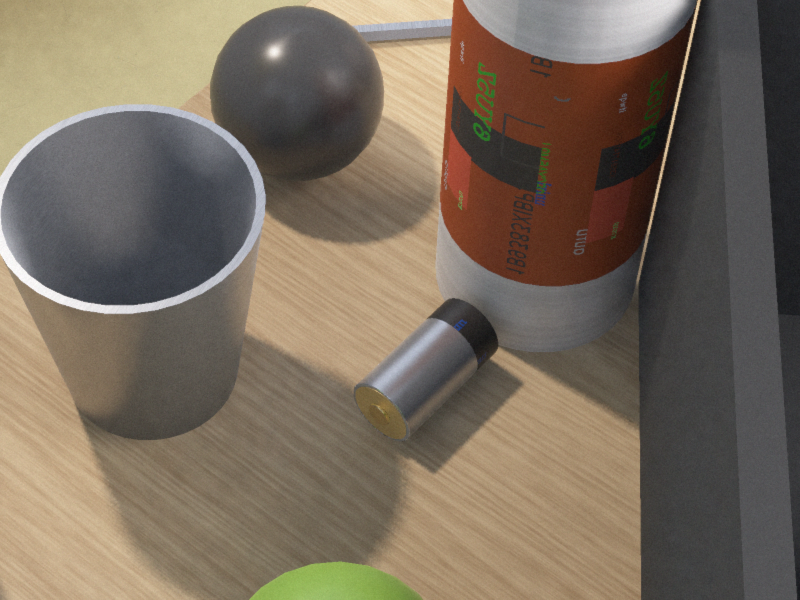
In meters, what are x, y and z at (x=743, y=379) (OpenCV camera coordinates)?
(0.085, 0.020, 0.444)

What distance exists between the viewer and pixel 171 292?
65.6 centimetres

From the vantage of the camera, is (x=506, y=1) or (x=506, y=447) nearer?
(x=506, y=1)

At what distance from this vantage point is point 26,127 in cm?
186.6

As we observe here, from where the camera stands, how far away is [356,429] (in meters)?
0.633

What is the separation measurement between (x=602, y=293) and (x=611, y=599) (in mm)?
110

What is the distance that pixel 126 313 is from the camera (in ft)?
1.794

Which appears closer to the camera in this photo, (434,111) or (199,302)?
(199,302)

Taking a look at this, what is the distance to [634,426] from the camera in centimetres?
63.7

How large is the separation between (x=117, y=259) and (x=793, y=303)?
0.813 ft

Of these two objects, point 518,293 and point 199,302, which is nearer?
point 199,302

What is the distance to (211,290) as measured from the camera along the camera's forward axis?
555 mm

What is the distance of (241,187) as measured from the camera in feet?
1.948

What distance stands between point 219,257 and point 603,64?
0.165 meters

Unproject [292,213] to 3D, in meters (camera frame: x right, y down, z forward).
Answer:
(-0.042, -0.033, 0.692)

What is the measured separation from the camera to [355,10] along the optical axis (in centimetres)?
76.0

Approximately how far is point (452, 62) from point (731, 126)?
0.117 m
